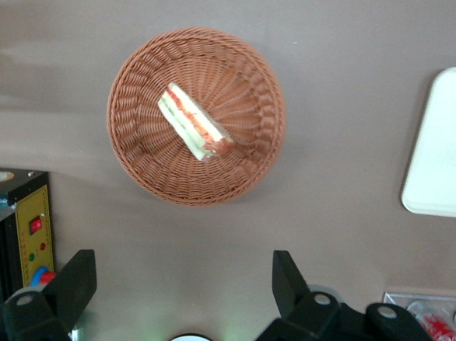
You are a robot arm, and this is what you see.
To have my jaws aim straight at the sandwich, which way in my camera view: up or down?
Up

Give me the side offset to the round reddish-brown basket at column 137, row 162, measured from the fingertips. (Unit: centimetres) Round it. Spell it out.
Left eleven centimetres

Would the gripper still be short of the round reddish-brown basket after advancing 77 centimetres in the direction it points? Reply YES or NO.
NO

